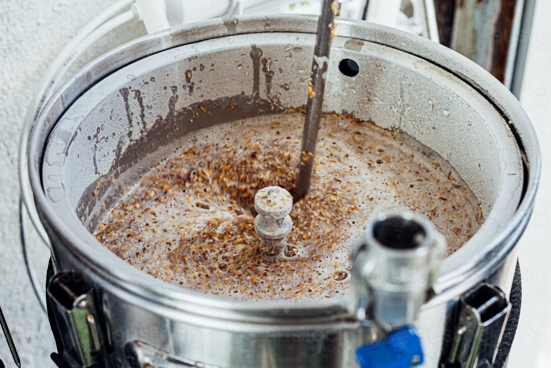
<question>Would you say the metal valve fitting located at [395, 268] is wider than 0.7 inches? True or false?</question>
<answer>True.</answer>
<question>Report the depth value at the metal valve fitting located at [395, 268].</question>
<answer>18.0 inches.</answer>
